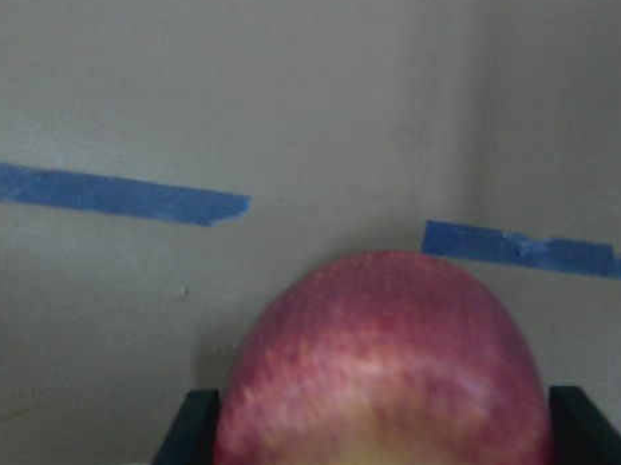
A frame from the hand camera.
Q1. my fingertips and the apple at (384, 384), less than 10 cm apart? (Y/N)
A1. Y

